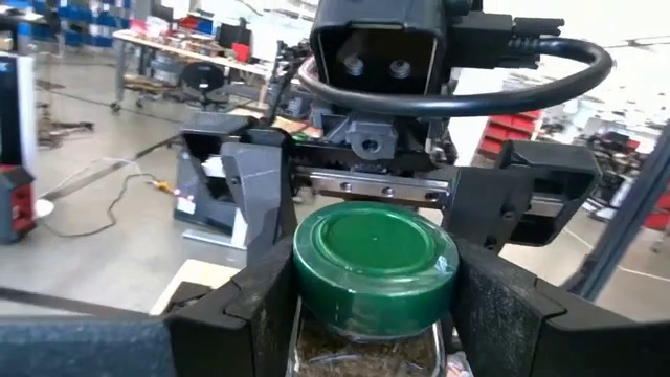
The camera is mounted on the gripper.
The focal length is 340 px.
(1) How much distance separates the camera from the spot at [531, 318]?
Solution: About 6.3 cm.
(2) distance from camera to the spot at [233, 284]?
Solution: 7.2 cm or so.
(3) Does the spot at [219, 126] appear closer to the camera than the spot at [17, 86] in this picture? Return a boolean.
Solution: True
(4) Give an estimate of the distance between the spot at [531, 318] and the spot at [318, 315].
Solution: Straight line: 4.7 cm.
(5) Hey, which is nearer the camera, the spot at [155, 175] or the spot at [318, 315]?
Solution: Pretty sure it's the spot at [318, 315].
